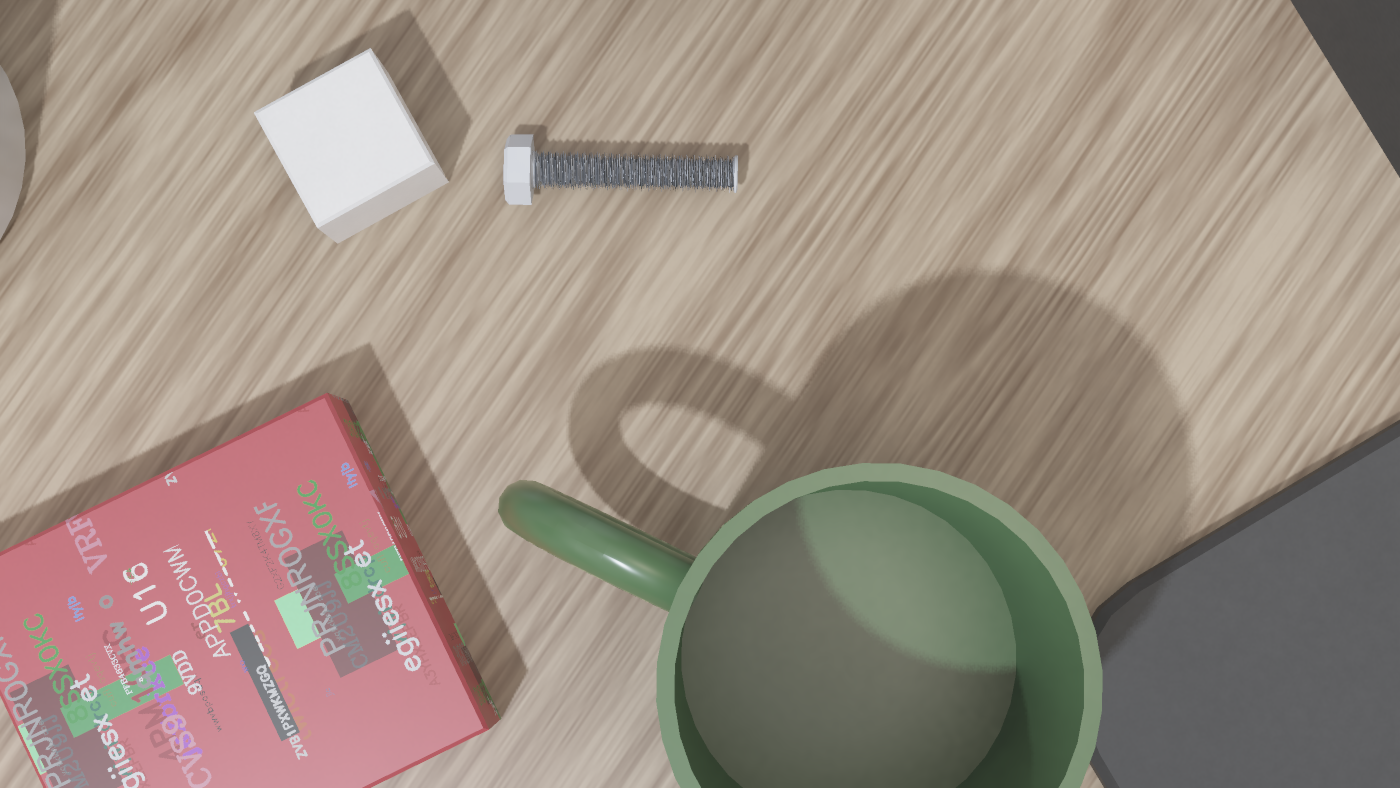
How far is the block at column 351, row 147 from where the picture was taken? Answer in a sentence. The depth of the block at column 351, row 147 is 45.9 cm.
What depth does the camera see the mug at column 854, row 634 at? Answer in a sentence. Seen from the camera, the mug at column 854, row 634 lies at a depth of 47.5 cm.
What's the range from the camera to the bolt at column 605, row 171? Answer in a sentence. The bolt at column 605, row 171 appears at a camera distance of 47.5 cm.
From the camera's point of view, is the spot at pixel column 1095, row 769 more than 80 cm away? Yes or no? no
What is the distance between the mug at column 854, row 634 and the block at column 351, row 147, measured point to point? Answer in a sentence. Going straight from the mug at column 854, row 634 to the block at column 351, row 147 covers 14.0 cm.
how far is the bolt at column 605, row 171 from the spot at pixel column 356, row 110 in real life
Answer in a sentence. As the crow flies, the spot at pixel column 356, row 110 to the bolt at column 605, row 171 is 5.2 cm.
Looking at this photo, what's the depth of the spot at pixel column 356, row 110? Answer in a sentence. The camera sees the spot at pixel column 356, row 110 at a depth of 45.9 cm.
